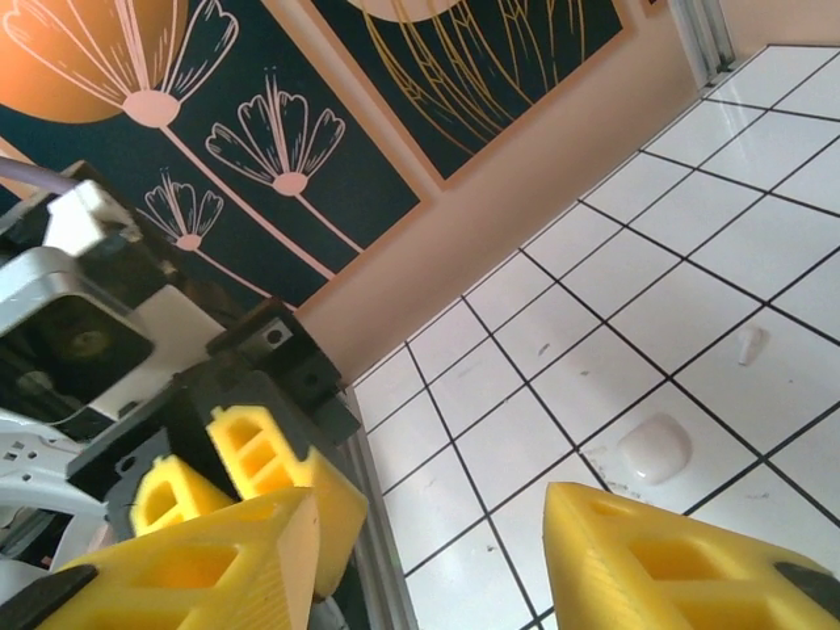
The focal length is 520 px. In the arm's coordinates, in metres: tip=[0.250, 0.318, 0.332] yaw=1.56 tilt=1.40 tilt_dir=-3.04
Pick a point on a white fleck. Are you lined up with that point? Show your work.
White fleck: pixel (747, 344)
Going straight down, the gripper lands: below the image
Gap right in the image: about 0.112 m
Gap up in the image: about 0.266 m
Image right, in the arm's axes = (cos(yaw), sin(yaw)) = (cos(1.56), sin(1.56)) = (0.011, 1.000)
Image up, in the arm's axes = (-sin(yaw), cos(yaw)) = (-1.000, 0.011)
Move = gap right * image right + gap up * image up = 0.112 * (0.011, 1.000) + 0.266 * (-1.000, 0.011) = (-0.265, 0.115) m
Goal = tip + move = (0.250, 0.318) + (-0.265, 0.115) = (-0.015, 0.433) m
Length of the move = sqrt((-0.265)^2 + 0.115^2) = 0.289 m
Lined up (within 0.02 m)? 0.289 >= 0.02, so no
